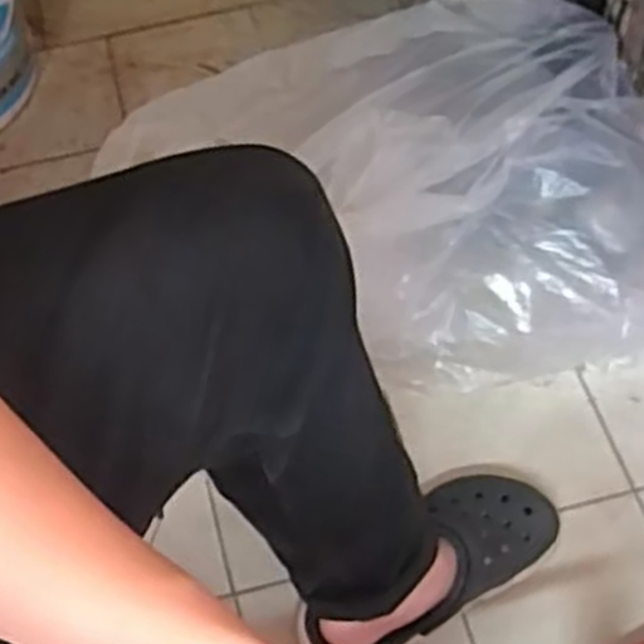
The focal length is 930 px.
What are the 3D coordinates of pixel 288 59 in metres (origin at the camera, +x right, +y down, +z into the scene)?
(-0.032, -0.245, 0.901)

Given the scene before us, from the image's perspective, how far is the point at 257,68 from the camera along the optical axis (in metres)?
0.88

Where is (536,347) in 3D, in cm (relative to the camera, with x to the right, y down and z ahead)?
(20.1, 2.7, 88.4)

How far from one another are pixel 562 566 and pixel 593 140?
402 millimetres

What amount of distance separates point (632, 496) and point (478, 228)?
0.29m

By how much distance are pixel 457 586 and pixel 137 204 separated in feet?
1.59

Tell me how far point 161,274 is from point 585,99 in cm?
64.7

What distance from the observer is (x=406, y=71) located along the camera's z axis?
0.91m

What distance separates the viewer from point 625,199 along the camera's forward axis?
90.9cm

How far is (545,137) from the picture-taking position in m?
0.90

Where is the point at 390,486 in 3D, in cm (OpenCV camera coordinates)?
(4.9, 11.8, 65.8)

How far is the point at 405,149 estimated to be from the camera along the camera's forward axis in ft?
2.56

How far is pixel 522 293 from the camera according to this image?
0.88 metres

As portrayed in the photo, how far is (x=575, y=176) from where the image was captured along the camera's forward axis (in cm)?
89.7

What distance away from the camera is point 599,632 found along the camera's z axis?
810 millimetres

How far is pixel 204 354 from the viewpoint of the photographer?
0.43 m
